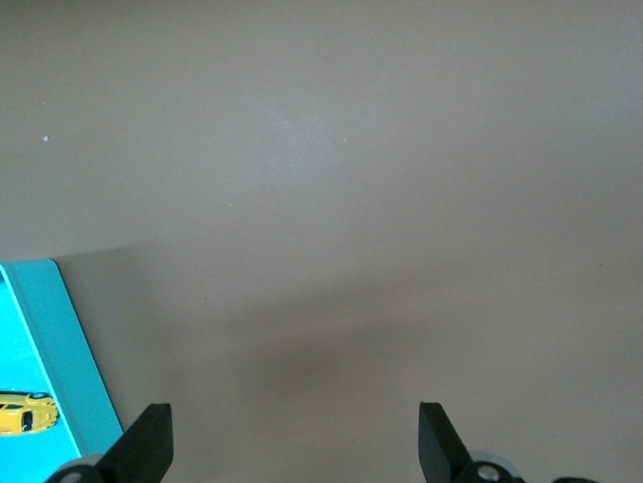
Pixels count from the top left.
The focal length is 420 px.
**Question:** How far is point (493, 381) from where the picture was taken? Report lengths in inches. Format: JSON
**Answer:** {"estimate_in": 22.0}

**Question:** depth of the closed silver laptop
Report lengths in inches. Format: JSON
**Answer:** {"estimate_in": null}

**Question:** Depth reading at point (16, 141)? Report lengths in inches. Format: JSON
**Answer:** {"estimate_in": 20.1}

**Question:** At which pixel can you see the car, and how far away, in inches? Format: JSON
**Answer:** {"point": [16, 413], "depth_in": 19.7}

